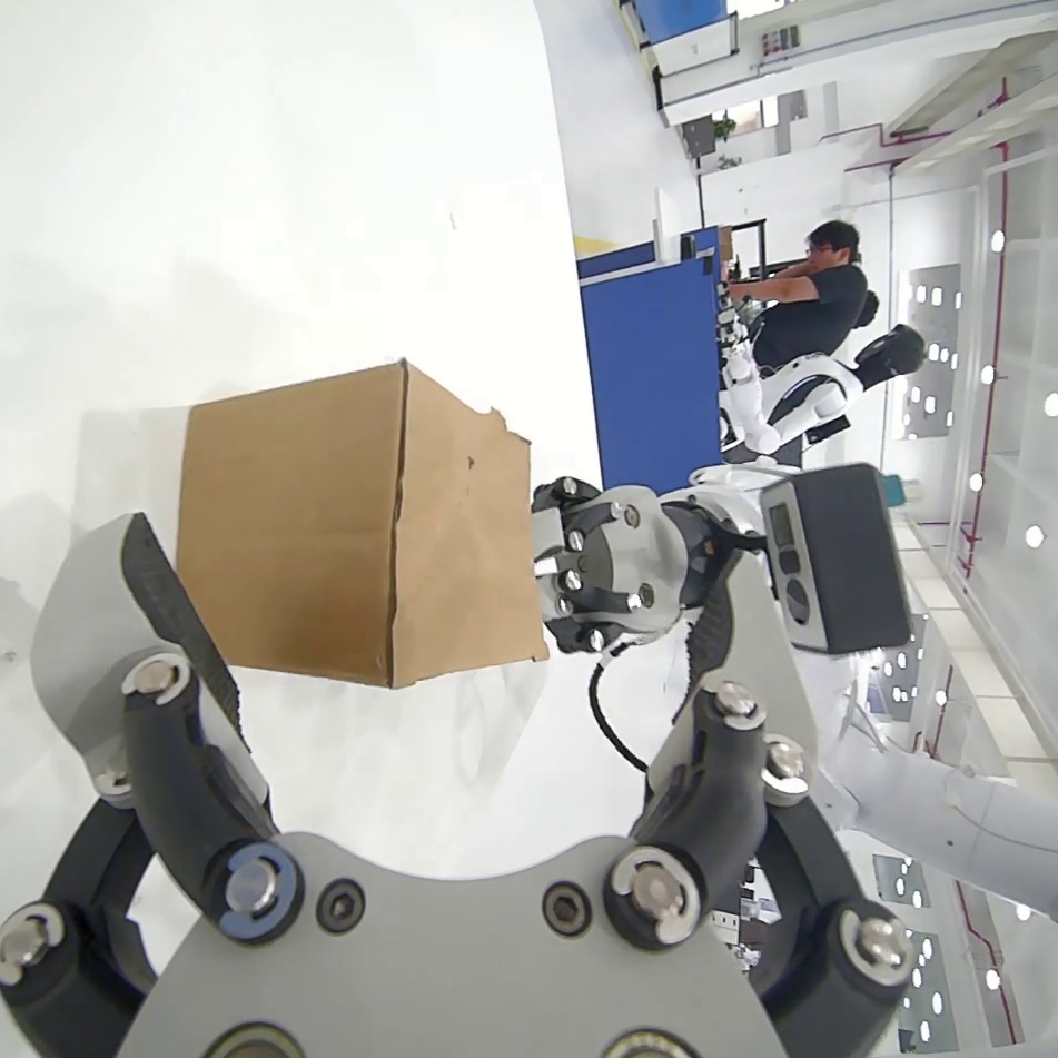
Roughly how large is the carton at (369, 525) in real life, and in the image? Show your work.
Physical size ~ 11.2 cm
Edge pixels: (175, 542), (526, 513)
Size in the image = sqrt((526 - 175)**2 + (542 - 513)**2) = 352 px
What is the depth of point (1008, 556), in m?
4.915
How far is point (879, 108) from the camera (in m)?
4.796
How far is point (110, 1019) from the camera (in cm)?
5.7
